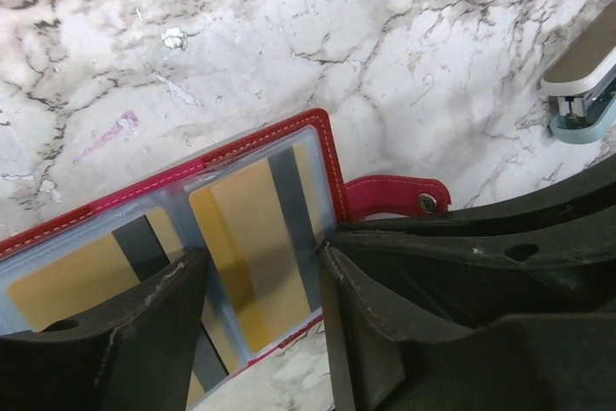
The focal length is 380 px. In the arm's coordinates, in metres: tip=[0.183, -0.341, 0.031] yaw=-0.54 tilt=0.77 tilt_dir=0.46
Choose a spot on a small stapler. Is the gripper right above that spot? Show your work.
Small stapler: at (592, 80)
Spot straight below the gripper: (253, 248)
Gap right in the picture ≈ 0.208 m
Gap up in the picture ≈ 0.073 m
Picture right, in the arm's axes = (cos(yaw), sin(yaw)) = (cos(-0.54), sin(-0.54)) = (0.858, -0.514)
Picture up, in the arm's axes = (-sin(yaw), cos(yaw)) = (0.514, 0.858)
Move = gap right × picture right + gap up × picture up = 0.208 × (0.858, -0.514) + 0.073 × (0.514, 0.858) = (0.216, -0.044) m
New position = tip + move = (0.183, -0.341) + (0.216, -0.044) = (0.399, -0.385) m
Distance to move = √(0.216² + (-0.044)²) = 0.220 m
Lined up (within 0.02 m)? 0.220 ≥ 0.02, so no
